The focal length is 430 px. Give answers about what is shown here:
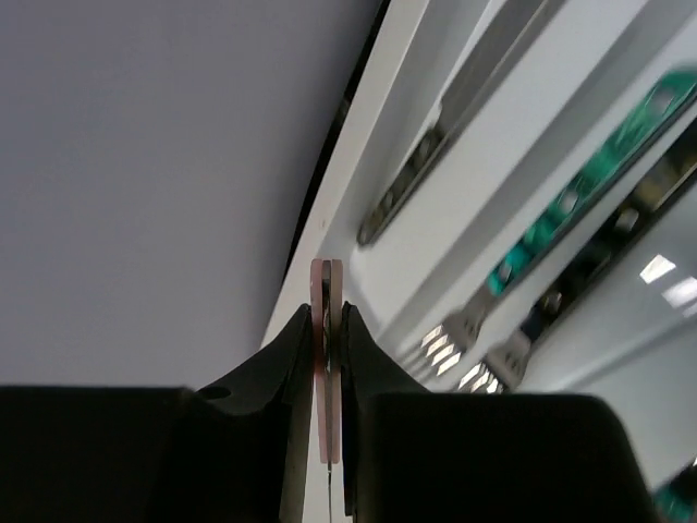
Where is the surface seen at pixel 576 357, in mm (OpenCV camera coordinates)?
(104, 41, 193)

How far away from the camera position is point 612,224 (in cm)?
16.4

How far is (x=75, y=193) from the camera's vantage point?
0.886ft

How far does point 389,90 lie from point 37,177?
0.687ft

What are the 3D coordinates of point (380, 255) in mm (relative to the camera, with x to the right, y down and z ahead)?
(23, -9, 305)

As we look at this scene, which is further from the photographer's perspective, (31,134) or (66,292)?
(66,292)

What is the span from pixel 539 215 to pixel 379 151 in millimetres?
100

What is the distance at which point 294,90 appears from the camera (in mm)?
294

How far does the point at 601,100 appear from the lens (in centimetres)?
16.3

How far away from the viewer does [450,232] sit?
0.798 ft

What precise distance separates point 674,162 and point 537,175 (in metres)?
0.054

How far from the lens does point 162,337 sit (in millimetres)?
462

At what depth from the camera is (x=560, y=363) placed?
201 millimetres

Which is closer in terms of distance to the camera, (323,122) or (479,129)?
(479,129)

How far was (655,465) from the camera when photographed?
6.88 inches

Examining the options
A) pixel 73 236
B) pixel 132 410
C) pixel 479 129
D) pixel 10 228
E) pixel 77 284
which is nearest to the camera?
pixel 132 410

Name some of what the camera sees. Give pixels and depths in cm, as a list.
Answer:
- silver knife [469, 85]: 20.9 cm

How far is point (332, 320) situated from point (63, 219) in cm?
24.5
